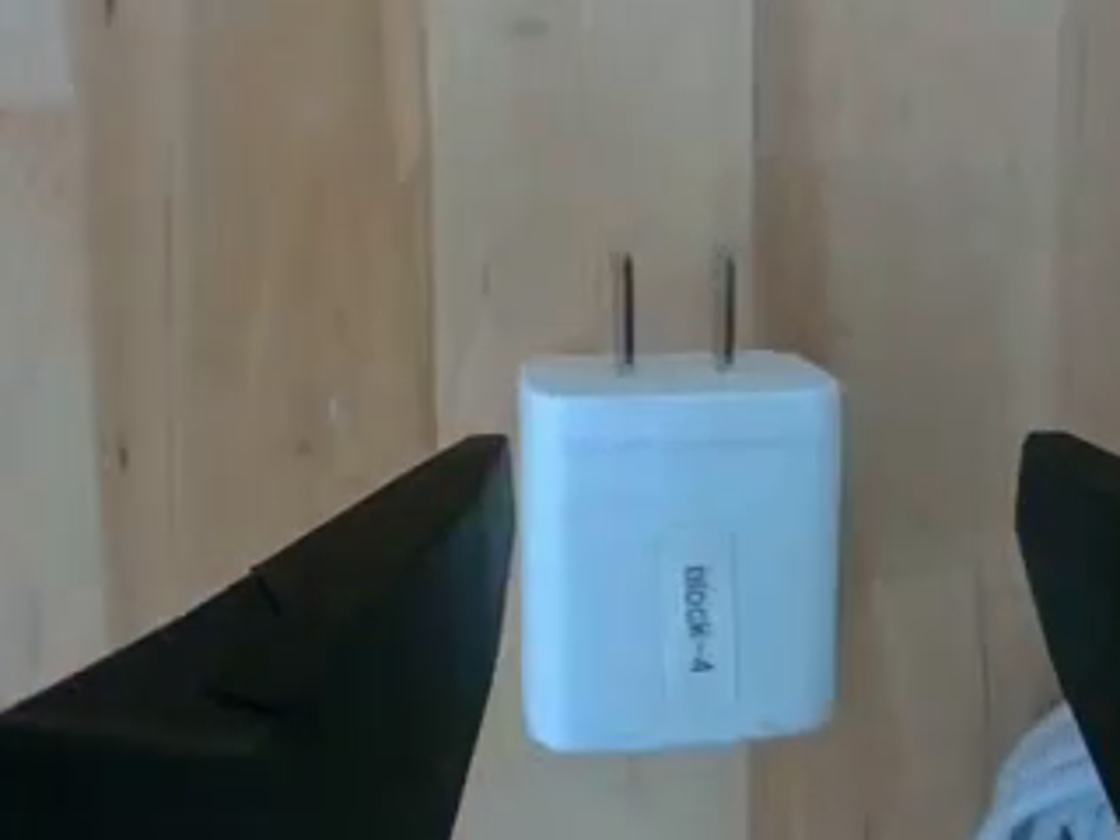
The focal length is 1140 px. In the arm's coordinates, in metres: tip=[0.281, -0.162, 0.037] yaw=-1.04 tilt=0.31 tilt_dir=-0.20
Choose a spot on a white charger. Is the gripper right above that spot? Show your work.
White charger: at (680, 442)
Where the gripper would land: (720, 419)
Gap right in the picture ≈ -0.005 m
Gap up in the picture ≈ -0.002 m
Picture right, in the arm's axes = (cos(yaw), sin(yaw)) = (cos(-1.04), sin(-1.04)) = (0.506, -0.862)
Picture up, in the arm's axes = (-sin(yaw), cos(yaw)) = (0.862, 0.506)
Move = gap right × picture right + gap up × picture up = -0.005 × (0.506, -0.862) + (-0.002) × (0.862, 0.506) = (-0.004, 0.003) m
Goal = tip + move = (0.281, -0.162) + (-0.004, 0.003) = (0.277, -0.159) m
Length of the move = √((-0.004)² + 0.003²) = 0.005 m
Lined up (within 0.02 m)? 0.005 < 0.02, so yes
